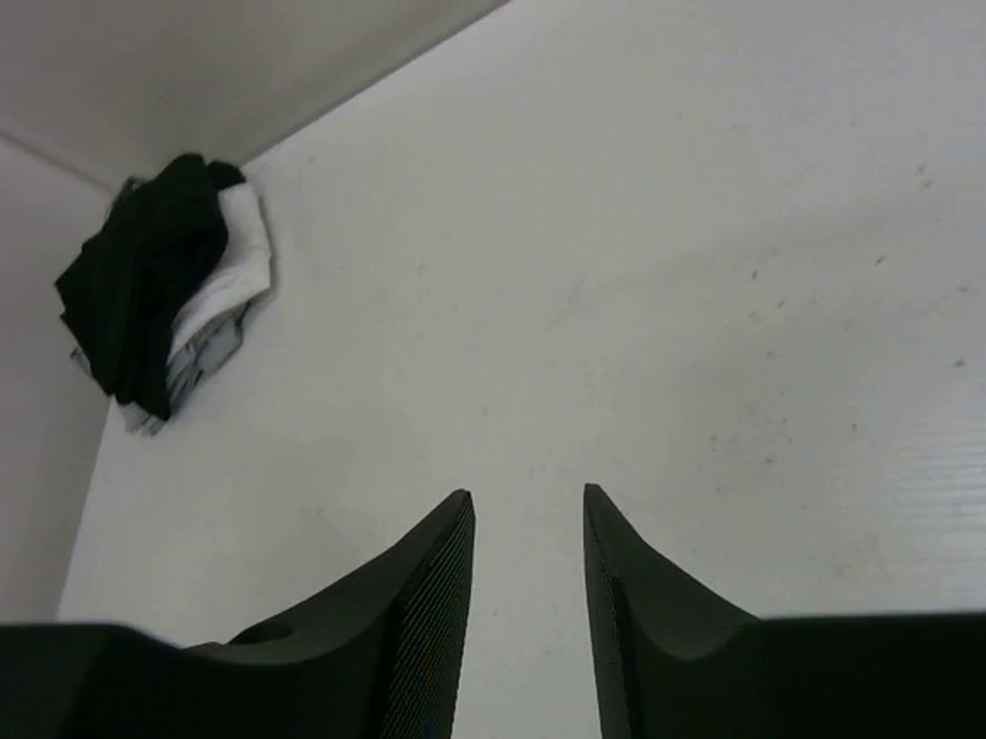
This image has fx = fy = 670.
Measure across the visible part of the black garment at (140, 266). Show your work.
Real span: about 21.6 cm
Edges: (101, 386), (176, 159)
Apparent span = sqrt((176 - 101)^2 + (386 - 159)^2) = 239 px
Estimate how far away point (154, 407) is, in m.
0.583
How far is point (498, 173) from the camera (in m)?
0.429
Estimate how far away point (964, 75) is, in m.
0.273
